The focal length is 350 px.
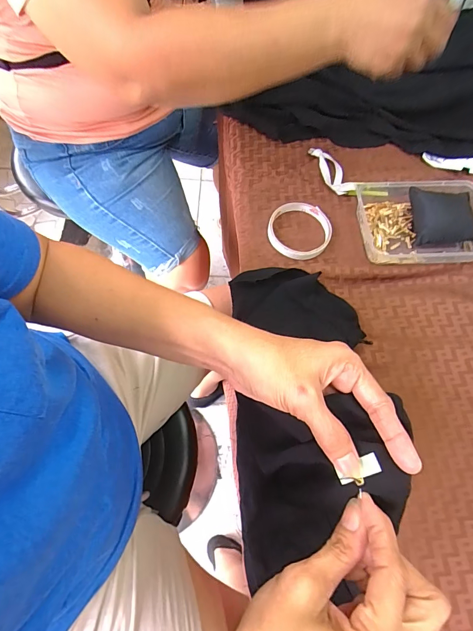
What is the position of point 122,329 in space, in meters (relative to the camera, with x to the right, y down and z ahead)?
(-0.098, 0.012, 0.297)

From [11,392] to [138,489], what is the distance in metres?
0.258

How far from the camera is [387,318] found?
0.453m

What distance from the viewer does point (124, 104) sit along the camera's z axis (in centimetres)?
56.4

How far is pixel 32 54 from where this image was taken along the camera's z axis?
0.488 m

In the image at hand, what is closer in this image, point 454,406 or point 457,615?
point 457,615

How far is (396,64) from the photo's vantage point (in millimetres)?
360

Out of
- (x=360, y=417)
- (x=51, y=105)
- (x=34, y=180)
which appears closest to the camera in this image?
(x=360, y=417)

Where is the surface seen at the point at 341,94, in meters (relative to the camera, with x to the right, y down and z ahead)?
(0.169, -0.354, 0.556)

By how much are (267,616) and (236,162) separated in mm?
512

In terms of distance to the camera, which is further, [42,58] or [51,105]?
[51,105]

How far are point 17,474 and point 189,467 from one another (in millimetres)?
346

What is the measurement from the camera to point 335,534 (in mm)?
225

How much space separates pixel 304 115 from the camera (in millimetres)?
546

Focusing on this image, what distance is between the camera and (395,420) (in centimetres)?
23.4

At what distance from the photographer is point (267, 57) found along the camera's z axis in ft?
1.124

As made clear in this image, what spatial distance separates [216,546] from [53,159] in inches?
35.62

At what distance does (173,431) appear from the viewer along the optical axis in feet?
1.823

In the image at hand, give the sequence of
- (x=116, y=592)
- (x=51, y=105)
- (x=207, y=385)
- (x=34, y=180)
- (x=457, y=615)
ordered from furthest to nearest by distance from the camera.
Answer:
(x=207, y=385) > (x=34, y=180) > (x=51, y=105) > (x=116, y=592) > (x=457, y=615)

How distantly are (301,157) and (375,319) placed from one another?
27.0cm

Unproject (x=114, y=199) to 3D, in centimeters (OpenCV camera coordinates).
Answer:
(-22.5, -21.4, 63.7)

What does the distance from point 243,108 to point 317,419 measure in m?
0.511

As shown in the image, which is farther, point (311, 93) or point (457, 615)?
point (311, 93)
